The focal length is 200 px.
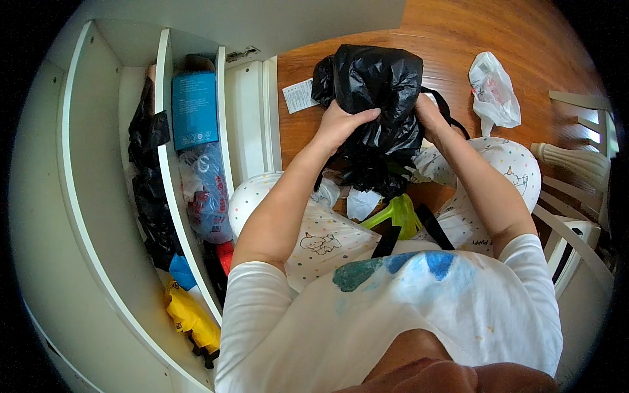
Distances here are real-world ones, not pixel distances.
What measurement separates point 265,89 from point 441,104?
23.85 inches

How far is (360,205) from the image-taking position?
712 millimetres

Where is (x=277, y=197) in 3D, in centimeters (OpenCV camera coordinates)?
(-5.8, -0.8, 29.0)

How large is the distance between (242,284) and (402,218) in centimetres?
48.1

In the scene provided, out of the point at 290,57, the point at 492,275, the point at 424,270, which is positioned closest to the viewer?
the point at 492,275

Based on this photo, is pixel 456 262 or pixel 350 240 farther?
pixel 350 240

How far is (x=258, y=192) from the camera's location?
344 millimetres

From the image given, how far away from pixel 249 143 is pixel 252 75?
0.244m

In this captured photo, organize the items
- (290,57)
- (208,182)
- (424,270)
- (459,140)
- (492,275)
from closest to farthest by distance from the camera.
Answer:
(492,275)
(424,270)
(459,140)
(208,182)
(290,57)

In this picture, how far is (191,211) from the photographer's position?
0.486 metres

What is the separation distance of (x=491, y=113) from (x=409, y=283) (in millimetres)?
614

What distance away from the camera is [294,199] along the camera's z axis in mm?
293

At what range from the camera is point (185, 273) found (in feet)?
1.370

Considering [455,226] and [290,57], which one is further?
[290,57]

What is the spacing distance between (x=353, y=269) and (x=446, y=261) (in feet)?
0.420

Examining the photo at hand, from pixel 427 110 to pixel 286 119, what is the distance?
1.847 ft

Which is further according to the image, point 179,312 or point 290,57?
point 290,57

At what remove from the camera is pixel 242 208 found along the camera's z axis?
0.338 meters

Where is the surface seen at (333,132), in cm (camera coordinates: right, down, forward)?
(2.4, -10.5, 28.7)

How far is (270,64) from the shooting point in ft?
1.900

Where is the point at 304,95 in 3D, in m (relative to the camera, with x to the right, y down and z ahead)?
(-0.046, -0.382, 0.643)

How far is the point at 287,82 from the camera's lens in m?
0.650

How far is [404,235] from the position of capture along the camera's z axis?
1.660 ft
